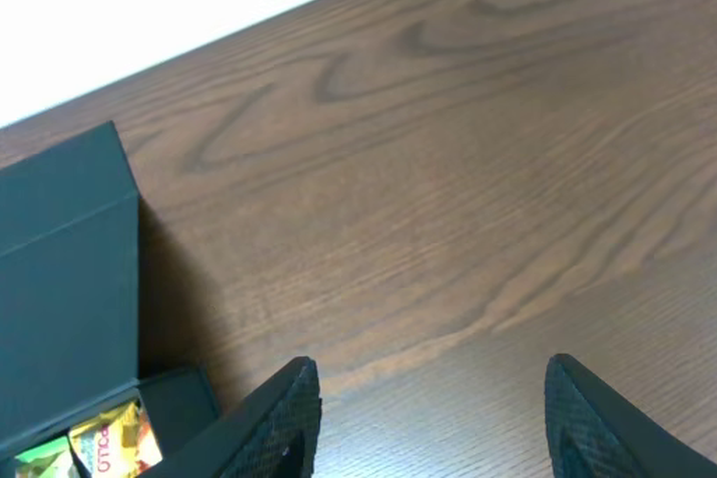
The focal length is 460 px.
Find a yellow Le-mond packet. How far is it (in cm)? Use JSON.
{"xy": [105, 435], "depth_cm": 34.4}
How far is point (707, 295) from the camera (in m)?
0.384
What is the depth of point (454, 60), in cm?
42.2
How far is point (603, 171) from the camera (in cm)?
40.3
